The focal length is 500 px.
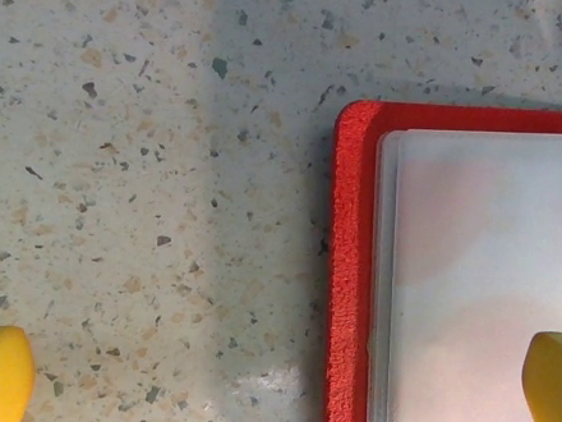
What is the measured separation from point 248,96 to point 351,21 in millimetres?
30

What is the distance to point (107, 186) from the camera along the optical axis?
0.105m

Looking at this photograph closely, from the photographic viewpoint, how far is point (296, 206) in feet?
0.379

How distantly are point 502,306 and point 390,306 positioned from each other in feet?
0.097

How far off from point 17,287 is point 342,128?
0.249ft

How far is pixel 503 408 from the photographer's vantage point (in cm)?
12.5

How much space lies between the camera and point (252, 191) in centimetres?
11.3

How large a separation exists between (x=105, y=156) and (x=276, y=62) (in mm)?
43

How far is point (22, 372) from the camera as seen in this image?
3.63 inches

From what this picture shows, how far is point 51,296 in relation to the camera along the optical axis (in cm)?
10.6

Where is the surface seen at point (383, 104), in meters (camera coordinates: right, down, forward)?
(0.022, -0.023, 0.106)

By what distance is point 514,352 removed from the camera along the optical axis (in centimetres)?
12.3

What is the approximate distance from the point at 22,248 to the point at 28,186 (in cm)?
1.3

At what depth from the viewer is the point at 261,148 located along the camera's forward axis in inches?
4.40

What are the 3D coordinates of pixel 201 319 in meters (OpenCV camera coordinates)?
(-0.018, 0.024, 0.114)

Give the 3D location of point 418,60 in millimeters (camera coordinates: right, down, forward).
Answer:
(33, -36, 118)

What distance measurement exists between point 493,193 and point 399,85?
0.033 metres

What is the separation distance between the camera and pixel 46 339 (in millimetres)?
107
